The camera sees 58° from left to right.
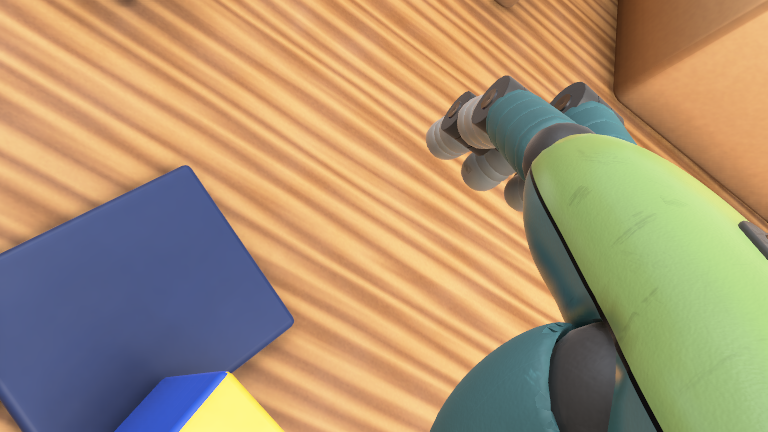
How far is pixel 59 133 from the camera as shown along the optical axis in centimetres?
33.1

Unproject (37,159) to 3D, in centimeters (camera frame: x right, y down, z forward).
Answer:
(-15.9, -2.6, 32.0)

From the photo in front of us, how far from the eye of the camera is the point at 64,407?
0.283 meters

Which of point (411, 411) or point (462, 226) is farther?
point (462, 226)

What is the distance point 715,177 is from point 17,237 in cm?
62.9

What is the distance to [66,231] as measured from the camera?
308 millimetres

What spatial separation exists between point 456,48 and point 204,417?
1.198 feet

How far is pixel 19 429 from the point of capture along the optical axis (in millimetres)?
278

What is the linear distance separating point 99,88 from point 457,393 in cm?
30.1

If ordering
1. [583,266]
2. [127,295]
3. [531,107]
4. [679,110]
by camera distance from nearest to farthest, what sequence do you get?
[583,266]
[531,107]
[127,295]
[679,110]

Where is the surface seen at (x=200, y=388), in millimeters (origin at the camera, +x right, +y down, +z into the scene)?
(-69, 65, 264)

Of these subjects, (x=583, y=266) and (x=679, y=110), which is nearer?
(x=583, y=266)

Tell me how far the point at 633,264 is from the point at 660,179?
2.2cm

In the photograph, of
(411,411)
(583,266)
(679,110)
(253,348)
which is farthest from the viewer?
(679,110)

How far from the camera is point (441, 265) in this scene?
443 mm

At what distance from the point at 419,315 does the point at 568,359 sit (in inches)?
12.74

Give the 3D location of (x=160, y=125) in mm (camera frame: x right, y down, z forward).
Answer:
(-116, -47, 363)

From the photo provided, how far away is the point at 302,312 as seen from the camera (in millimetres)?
372

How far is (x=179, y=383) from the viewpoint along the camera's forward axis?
0.284m

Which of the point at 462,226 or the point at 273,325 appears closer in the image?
the point at 273,325

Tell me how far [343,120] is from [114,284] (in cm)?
18.3

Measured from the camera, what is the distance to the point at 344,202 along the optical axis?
1.364 ft

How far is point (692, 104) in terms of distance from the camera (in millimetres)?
627
